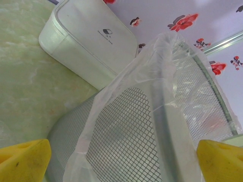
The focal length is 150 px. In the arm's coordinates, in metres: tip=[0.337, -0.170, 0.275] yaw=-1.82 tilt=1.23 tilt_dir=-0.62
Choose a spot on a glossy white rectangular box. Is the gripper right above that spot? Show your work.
Glossy white rectangular box: at (87, 42)
Spot straight below the gripper: (15, 164)
Offset right in the image ≈ 0.037 m
Offset up in the image ≈ 0.259 m
Image right, in the arm's axes = (cos(yaw), sin(yaw)) = (cos(-1.82), sin(-1.82)) = (-0.247, -0.969)
Image up, in the arm's axes = (-sin(yaw), cos(yaw)) = (0.969, -0.247)
Move = offset right * image right + offset up * image up = 0.037 * (-0.247, -0.969) + 0.259 * (0.969, -0.247) = (0.242, -0.100) m
Target = tip + move = (0.337, -0.170) + (0.242, -0.100) = (0.579, -0.270) m
Length of the move = sqrt(0.242^2 + (-0.100)^2) = 0.262 m
Lined up (within 0.02 m)? 0.262 >= 0.02, so no
